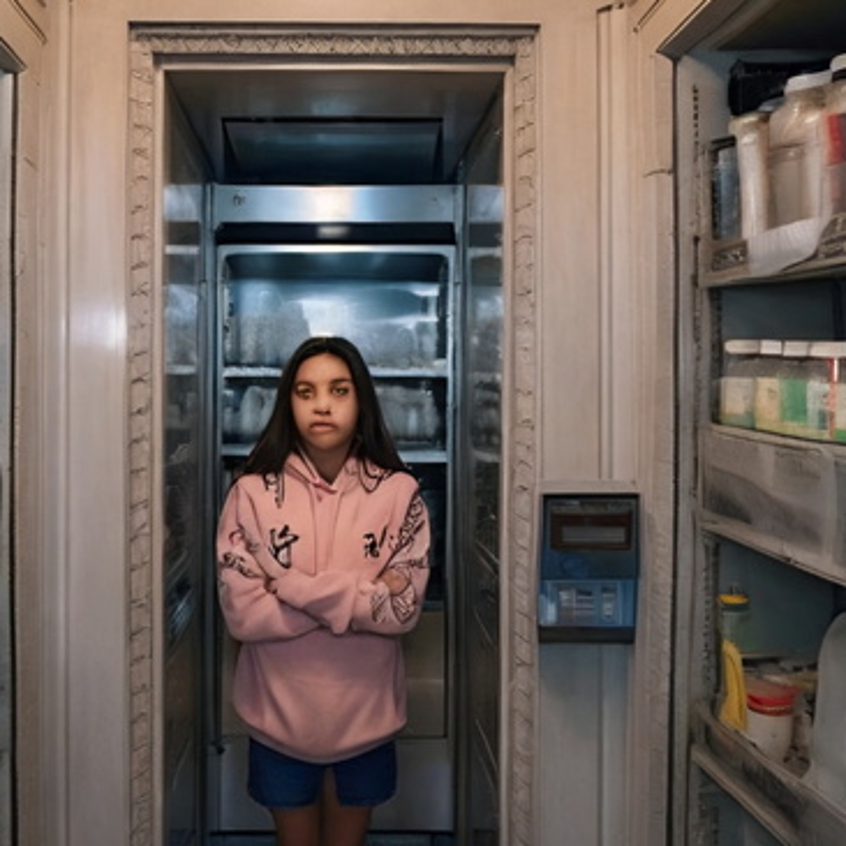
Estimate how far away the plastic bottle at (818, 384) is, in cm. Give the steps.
Opposite edges: (820, 342), (818, 439)
Physical size: about 14.0 cm
Apparent size = sqrt((820 - 818)^2 + (439 - 342)^2) = 97 px
Focal length: about 820 px
Distance = focal length * physical size / apparent size = 820 * 14.0 / 97 = 118.4 cm
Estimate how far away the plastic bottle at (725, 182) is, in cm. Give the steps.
Opposite edges: (723, 138), (727, 240)
Physical size: about 17.7 cm
Apparent size = sqrt((727 - 723)^2 + (240 - 138)^2) = 102 px
Distance = focal length * physical size / apparent size = 820 * 17.7 / 102 = 142.3 cm
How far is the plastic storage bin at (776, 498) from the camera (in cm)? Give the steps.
Opposite edges: (700, 490), (835, 490)
Physical size: about 20.5 cm
Apparent size = 835 - 700 = 135 px
Distance = focal length * physical size / apparent size = 820 * 20.5 / 135 = 124.5 cm
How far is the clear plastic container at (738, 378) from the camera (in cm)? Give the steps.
Opposite edges: (741, 339), (734, 426)
Physical size: about 14.8 cm
Apparent size = sqrt((741 - 734)^2 + (426 - 339)^2) = 87 px
Distance = focal length * physical size / apparent size = 820 * 14.8 / 87 = 139.5 cm
